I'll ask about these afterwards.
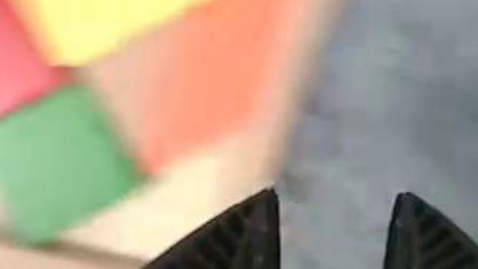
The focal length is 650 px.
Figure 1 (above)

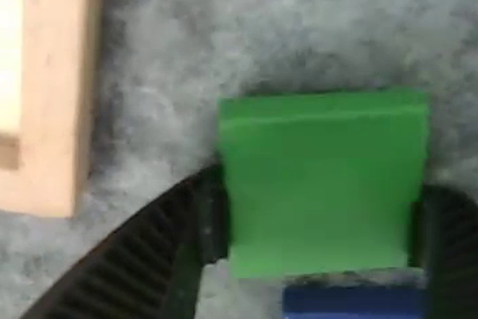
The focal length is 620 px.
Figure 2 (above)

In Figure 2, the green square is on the right.
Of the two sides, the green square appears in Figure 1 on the left.
